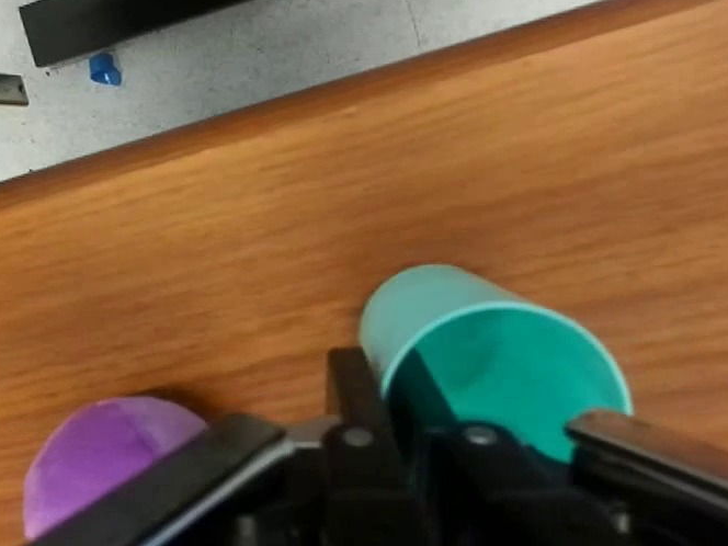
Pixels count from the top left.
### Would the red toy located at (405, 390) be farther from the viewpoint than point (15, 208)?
not in this picture

### So is point (385, 329) further from the camera than 4.1 in, would you say?
yes

### does point (185, 308) exceed 20 in in distance from the camera
no

### Find the cup. Give the pixel, then the depth in inches.
(421, 300), 7.4 in

